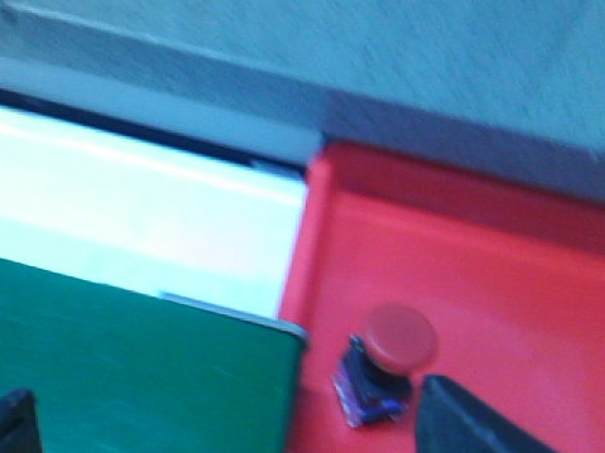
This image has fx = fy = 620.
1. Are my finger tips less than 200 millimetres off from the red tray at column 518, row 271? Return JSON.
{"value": false}
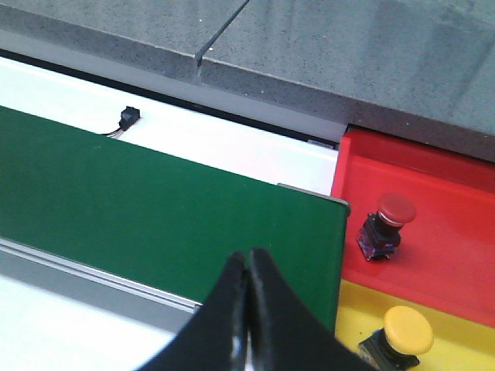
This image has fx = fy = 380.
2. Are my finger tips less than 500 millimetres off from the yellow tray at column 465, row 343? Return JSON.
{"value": true}
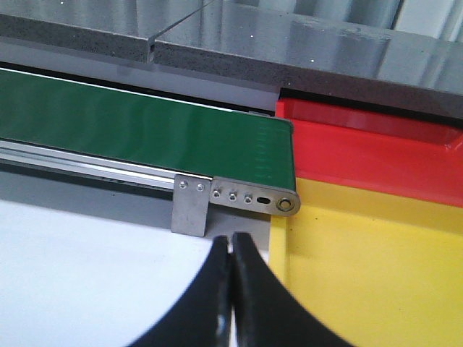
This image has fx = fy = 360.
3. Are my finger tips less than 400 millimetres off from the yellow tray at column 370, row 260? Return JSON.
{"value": true}
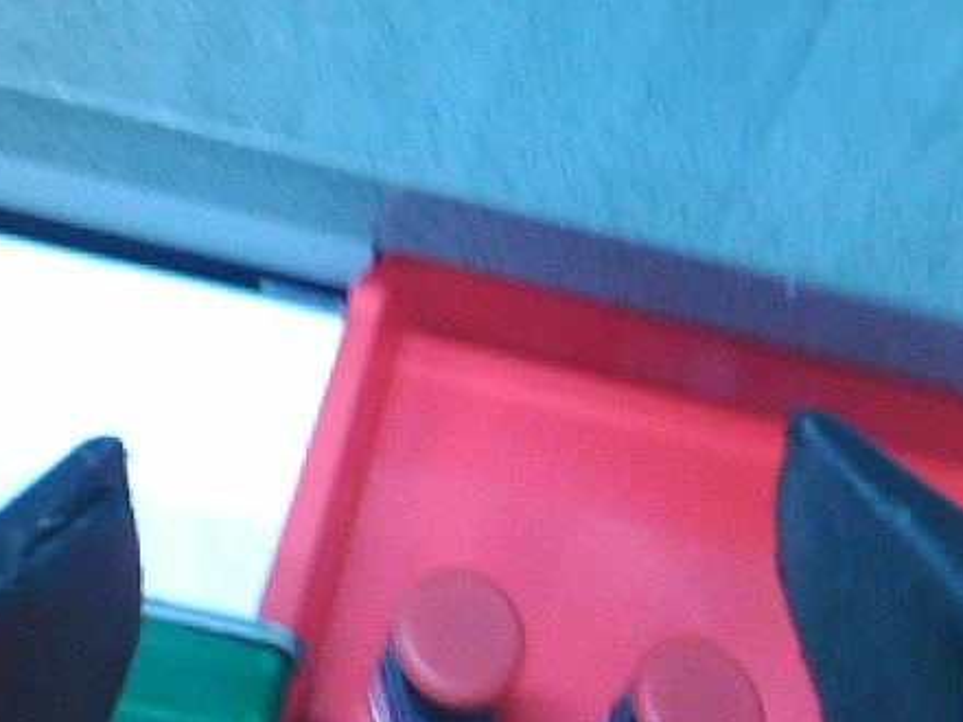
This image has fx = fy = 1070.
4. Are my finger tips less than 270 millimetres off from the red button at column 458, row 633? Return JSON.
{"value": true}
